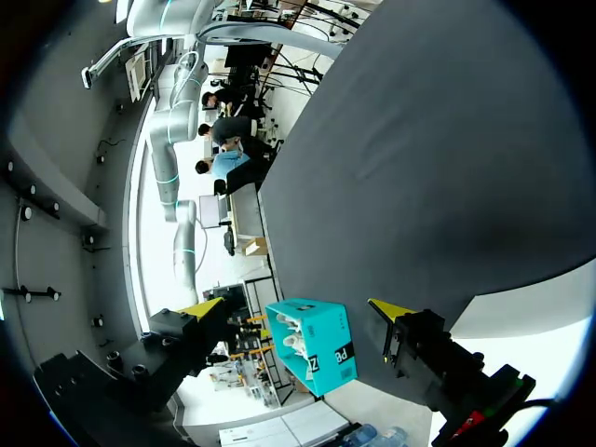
Depth difference? the spot at pixel (286, 263) vs. the spot at pixel (191, 133). Answer in a sentence. Answer: The depth of the spot at pixel (286, 263) exceeds that of the spot at pixel (191, 133) by 44.5cm.
In this picture, how far from the camera is the spot at pixel (287, 264)? Answer in a sentence. Answer: The range from the camera to the spot at pixel (287, 264) is 95.0cm.
Depth ordering question: the spot at pixel (302, 237) in front of the spot at pixel (269, 286) relative to the camera? Answer: yes
Work out how far the spot at pixel (325, 119) is from the camera's viewpoint. Answer in a sentence. Answer: Relative to the camera, the spot at pixel (325, 119) sits at a depth of 52.8cm.
What is the distance between the camera and the spot at pixel (243, 389)? Answer in a sentence. Answer: Judging by eye, the spot at pixel (243, 389) is 262.7cm from the camera.
